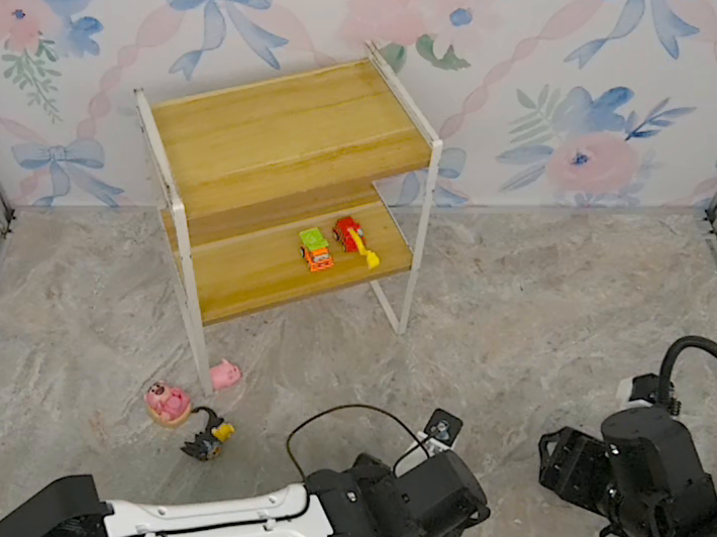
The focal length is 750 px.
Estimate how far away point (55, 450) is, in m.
0.965
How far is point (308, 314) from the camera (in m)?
1.110
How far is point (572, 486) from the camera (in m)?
0.734
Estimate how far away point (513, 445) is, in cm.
97.8
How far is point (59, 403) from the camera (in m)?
1.011
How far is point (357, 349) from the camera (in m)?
1.069
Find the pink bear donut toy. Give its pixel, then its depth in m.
(167, 405), 0.977 m
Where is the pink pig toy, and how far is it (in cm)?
(224, 374), 101.5 cm
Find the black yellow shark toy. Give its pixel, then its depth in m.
(211, 438), 0.946 m
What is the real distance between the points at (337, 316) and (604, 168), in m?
0.501
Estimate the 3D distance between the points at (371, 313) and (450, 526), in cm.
49.3
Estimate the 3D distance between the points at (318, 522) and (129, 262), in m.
0.703
